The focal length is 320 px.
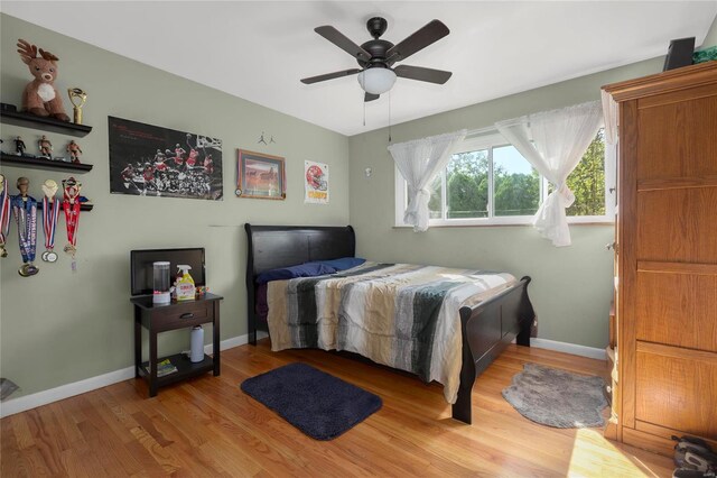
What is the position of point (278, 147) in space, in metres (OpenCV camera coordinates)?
(-0.93, -1.06, 3.67)

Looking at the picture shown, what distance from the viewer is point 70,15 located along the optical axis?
6.73ft

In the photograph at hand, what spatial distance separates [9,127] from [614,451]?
159 inches

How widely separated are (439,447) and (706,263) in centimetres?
158

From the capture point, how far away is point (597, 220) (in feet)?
9.24

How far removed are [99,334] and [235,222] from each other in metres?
1.43

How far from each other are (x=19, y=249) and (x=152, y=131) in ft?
4.04

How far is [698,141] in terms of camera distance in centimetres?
150

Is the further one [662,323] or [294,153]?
[294,153]

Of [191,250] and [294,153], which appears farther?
[294,153]

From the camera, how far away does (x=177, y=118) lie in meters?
2.83

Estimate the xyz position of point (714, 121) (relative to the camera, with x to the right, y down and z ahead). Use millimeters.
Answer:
(1638, -539, 1458)

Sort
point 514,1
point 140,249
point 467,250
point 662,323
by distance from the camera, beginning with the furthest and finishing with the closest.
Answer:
point 467,250
point 140,249
point 514,1
point 662,323

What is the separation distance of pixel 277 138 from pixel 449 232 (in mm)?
2278

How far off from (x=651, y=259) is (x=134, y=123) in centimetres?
357

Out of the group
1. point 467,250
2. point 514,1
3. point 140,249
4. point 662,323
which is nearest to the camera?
point 662,323

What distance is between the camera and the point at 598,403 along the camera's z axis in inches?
83.0

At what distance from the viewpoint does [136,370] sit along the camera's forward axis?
8.42 feet

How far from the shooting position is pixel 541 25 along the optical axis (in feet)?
7.12

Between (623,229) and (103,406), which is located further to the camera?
(103,406)

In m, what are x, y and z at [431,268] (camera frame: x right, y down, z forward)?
(0.81, 0.33, 3.48)

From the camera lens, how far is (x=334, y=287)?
271 centimetres

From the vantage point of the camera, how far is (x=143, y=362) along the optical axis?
8.41ft
